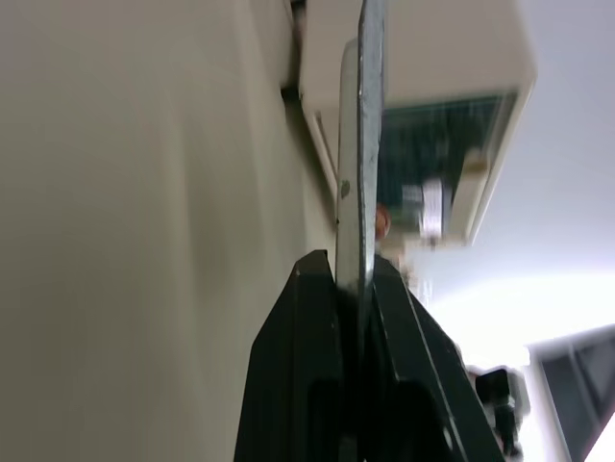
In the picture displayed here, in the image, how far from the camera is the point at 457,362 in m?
0.06

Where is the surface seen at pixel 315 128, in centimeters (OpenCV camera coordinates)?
(0.7, -8.5, 31.1)

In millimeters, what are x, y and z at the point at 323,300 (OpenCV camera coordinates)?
(3, 12, 66)

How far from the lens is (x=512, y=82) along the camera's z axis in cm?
27.3

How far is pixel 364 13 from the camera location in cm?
7.1

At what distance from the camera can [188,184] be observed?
6.13 inches

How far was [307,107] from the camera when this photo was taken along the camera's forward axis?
29.3 centimetres

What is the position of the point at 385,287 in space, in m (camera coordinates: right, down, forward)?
(0.014, 0.010, 0.069)

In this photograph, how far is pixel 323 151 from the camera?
0.34 m

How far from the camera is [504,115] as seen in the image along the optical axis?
317 millimetres

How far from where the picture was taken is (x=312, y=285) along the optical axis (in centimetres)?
7.0

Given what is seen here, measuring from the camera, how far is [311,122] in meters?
0.30
